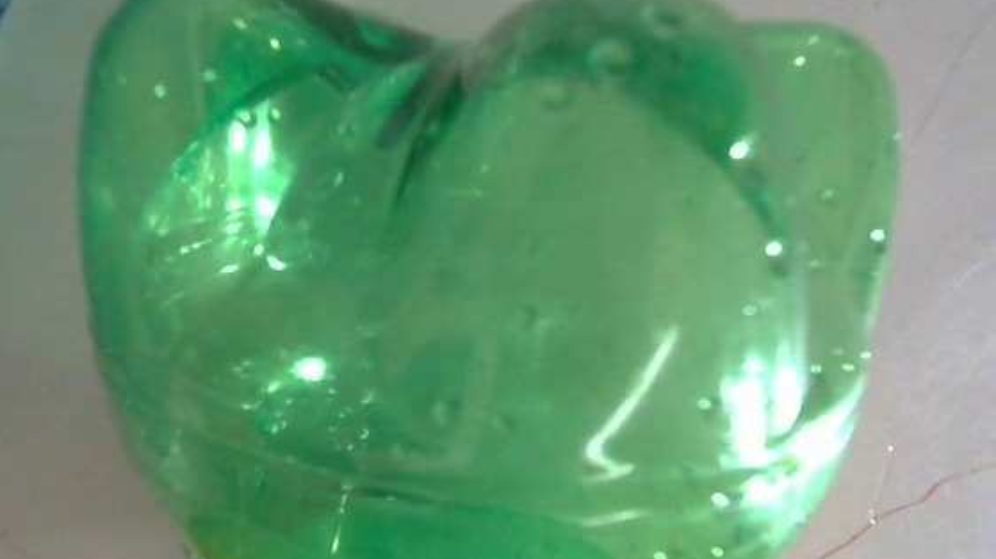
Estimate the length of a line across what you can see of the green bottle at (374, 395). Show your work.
Actual span ≈ 11.0 cm
Edge pixels: (111, 395), (859, 395)
Span in the image = 859 − 111 = 748 px
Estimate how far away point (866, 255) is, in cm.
9.8
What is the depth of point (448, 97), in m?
0.082
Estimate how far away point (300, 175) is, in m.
0.082
